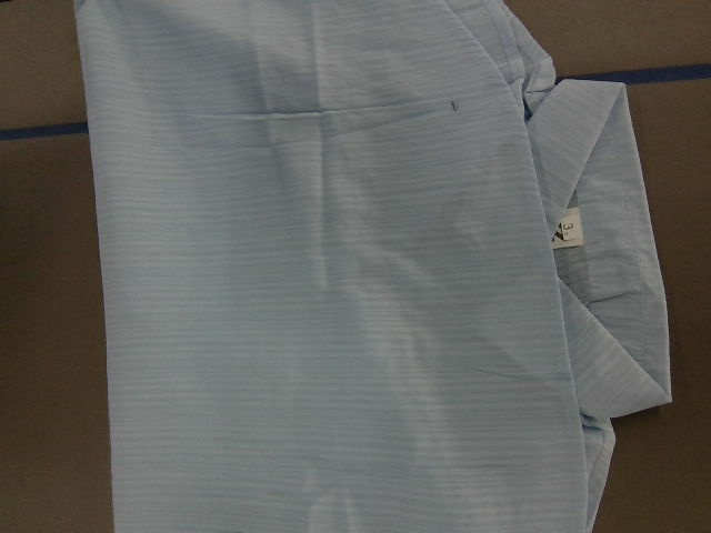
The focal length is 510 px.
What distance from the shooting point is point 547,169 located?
1.102ft

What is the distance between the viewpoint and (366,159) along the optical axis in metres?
0.363

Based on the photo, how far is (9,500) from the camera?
40.9 centimetres

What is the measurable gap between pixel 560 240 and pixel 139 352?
0.987 ft

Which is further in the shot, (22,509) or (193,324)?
(22,509)

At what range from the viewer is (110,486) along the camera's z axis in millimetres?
386

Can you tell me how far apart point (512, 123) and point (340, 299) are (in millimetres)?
163

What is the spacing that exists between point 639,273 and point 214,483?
0.308 metres

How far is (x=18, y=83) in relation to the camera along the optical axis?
463 mm

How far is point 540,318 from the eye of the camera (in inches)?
12.61

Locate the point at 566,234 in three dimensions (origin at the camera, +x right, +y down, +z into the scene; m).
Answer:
(0.133, -0.019, 0.327)

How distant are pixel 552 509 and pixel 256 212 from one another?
27.3 centimetres

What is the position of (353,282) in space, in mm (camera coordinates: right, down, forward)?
(-2, 12, 351)

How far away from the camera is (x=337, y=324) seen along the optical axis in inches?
13.65

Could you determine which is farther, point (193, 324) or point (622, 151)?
point (193, 324)

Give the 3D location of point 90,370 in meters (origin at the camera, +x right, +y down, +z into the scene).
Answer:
(-0.209, 0.083, 0.403)

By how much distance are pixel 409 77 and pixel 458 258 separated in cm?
13.2

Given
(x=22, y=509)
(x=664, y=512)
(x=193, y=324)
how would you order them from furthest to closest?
1. (x=22, y=509)
2. (x=193, y=324)
3. (x=664, y=512)

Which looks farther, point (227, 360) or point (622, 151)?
point (227, 360)

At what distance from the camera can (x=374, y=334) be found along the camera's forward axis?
339 mm

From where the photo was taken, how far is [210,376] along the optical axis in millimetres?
360

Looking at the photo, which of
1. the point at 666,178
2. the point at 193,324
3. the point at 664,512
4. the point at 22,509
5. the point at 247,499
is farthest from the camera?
the point at 22,509

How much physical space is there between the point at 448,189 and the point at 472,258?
0.049 metres
